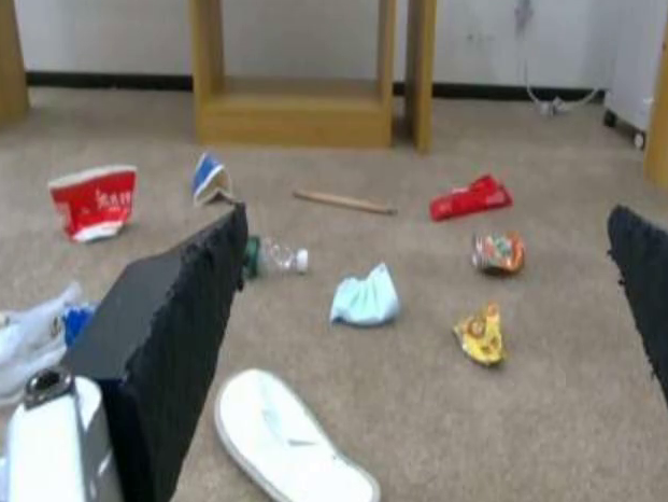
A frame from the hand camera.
Operator: Depth of pixel (469,290) from the viewer (m)?
Robot: 0.95
Operator: What distance separates pixel (242,171) from the camera (m)?
Robot: 1.42
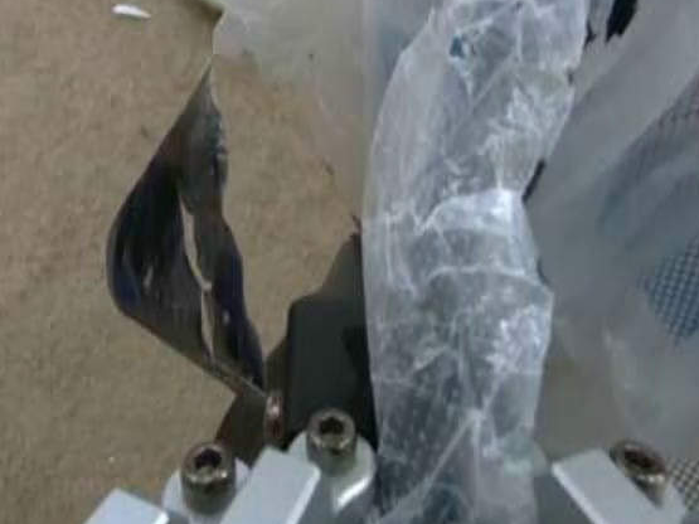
Operator: Depth of pixel (198,37) from the viewer (m)?
Robot: 0.50
Operator: What distance separates pixel (77,164) from the camera (m)?
Robot: 0.43
